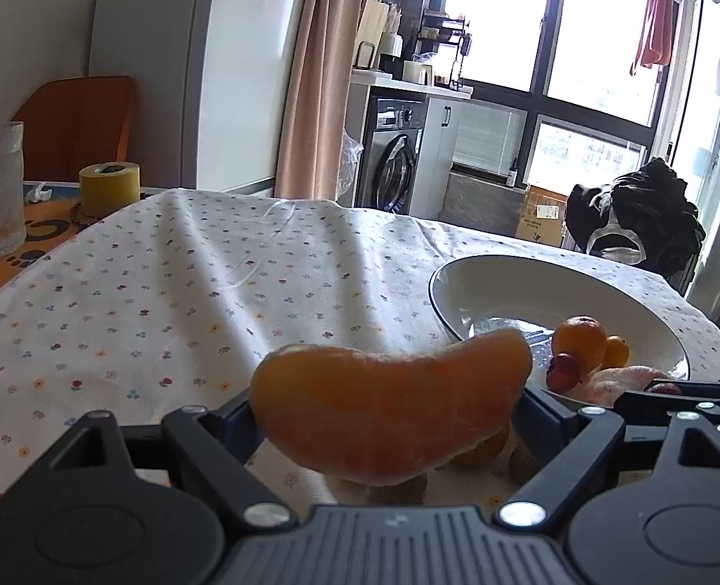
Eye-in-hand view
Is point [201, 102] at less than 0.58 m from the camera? no
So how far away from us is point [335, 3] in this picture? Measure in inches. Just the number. 42
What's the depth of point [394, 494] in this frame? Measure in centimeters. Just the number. 18
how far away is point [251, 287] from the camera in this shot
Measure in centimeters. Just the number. 34
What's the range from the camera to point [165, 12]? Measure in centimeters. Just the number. 82
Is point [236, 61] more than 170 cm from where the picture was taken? no
